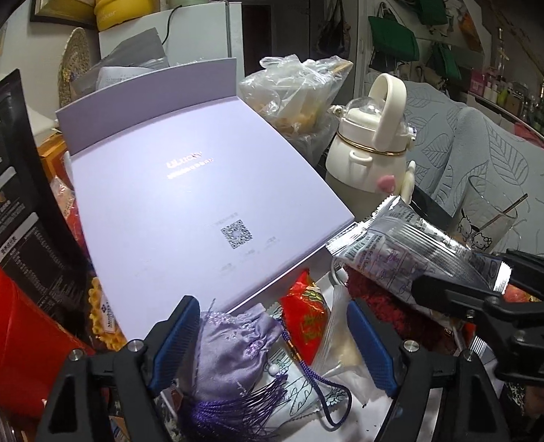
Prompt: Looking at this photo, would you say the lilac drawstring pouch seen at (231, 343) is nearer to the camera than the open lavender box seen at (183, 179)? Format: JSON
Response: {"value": true}

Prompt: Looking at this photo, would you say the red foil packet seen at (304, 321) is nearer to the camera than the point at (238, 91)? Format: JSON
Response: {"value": true}

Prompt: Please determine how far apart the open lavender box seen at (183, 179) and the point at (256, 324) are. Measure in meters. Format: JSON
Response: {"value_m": 0.133}

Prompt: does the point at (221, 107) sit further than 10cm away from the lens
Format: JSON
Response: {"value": true}

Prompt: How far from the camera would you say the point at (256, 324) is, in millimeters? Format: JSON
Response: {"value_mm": 122}

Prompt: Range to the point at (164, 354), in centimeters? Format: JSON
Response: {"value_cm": 6.7}

